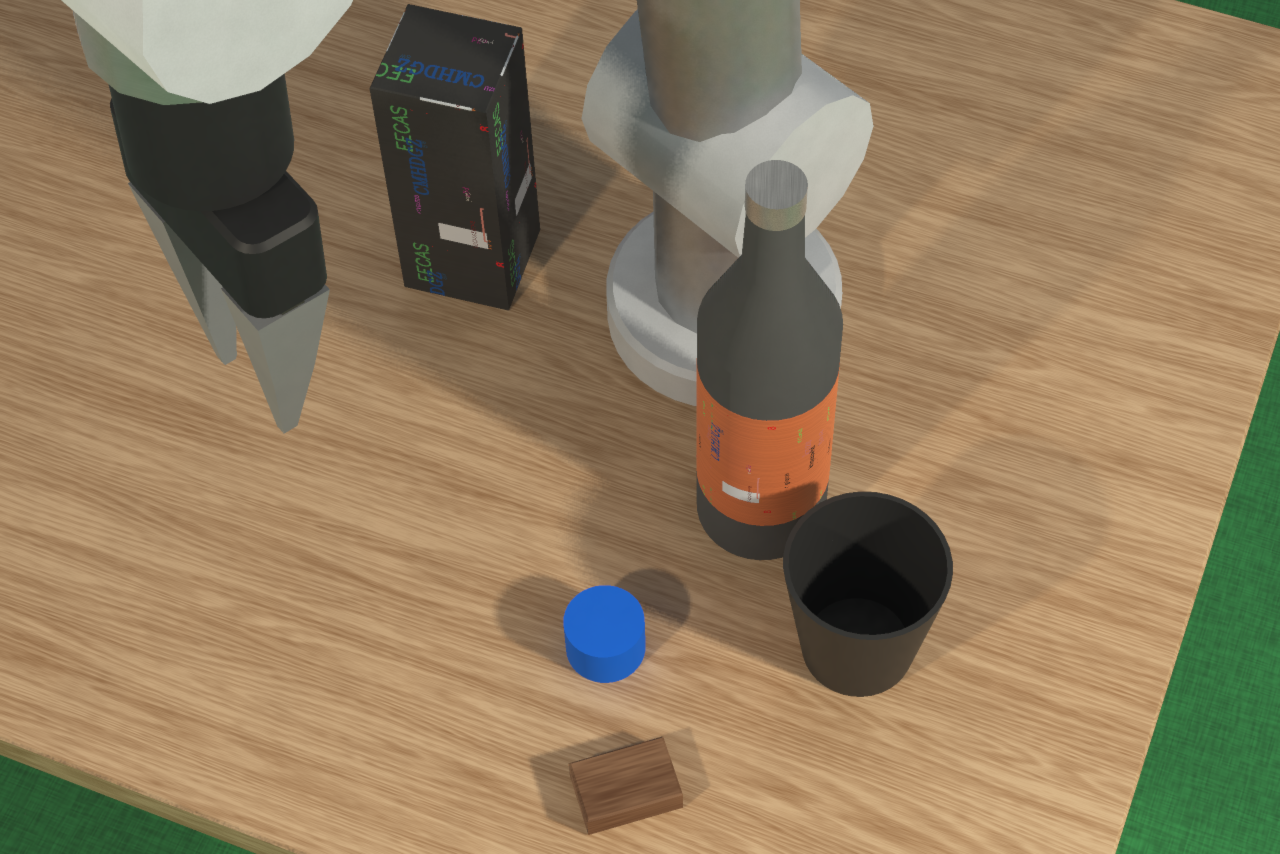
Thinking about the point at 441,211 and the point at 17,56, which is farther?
the point at 17,56

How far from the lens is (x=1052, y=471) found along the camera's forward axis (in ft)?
4.578

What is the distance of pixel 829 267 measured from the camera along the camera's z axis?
56.49 inches

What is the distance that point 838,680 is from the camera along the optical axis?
1301mm

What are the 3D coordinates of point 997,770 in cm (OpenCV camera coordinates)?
(19.5, 18.8, 129.4)

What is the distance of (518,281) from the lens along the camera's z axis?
1.471 metres

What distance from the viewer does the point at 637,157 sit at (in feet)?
4.224

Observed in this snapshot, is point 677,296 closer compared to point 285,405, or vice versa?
point 285,405

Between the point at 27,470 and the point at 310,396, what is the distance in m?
0.173

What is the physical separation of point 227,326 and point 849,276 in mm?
488

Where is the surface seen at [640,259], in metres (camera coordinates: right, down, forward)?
(0.000, -0.102, 1.441)

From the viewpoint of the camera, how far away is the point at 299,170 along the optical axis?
1527 millimetres

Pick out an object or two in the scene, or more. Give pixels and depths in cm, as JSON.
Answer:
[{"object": "cup", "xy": [865, 588], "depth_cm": 134.0}, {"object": "bottle", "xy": [766, 376], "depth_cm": 120.8}]

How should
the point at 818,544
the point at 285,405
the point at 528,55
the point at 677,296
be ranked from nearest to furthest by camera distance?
the point at 285,405 < the point at 818,544 < the point at 677,296 < the point at 528,55

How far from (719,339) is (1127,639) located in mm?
312

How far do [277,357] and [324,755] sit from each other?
13.74 inches

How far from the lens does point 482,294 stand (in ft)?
4.781

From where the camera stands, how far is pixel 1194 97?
154.6cm
